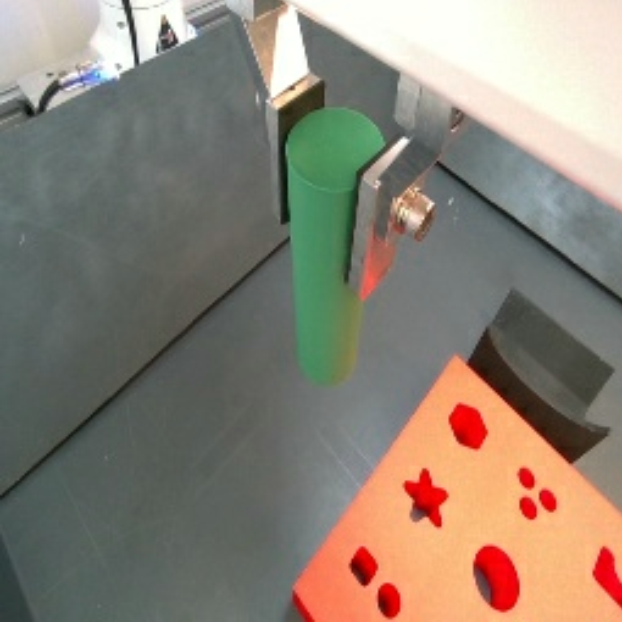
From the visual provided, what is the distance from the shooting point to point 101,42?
56.0 centimetres

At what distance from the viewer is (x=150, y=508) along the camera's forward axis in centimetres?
34.8

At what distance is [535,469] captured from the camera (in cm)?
33.8

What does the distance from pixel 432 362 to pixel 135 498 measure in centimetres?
32.9

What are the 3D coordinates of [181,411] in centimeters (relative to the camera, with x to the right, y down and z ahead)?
(-13.4, 7.8, 39.4)

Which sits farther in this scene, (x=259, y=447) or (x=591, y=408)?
(x=591, y=408)

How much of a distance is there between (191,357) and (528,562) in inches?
13.65

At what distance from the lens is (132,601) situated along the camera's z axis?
1.030ft

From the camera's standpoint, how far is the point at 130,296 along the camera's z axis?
15.60 inches

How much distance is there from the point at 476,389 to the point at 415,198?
303mm

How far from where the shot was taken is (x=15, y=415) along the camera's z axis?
0.342 m

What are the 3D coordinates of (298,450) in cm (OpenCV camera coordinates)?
(-1.2, 10.5, 38.4)

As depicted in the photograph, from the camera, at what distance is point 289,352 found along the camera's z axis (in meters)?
0.434

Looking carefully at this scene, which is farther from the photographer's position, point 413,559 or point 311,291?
point 413,559

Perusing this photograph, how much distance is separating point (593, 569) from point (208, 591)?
1.031 ft

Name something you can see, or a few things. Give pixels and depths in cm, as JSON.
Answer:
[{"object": "long green cylinder peg", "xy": [325, 303], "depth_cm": 15.1}]

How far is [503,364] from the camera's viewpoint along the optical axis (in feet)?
1.241

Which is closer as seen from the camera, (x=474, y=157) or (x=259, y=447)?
(x=259, y=447)
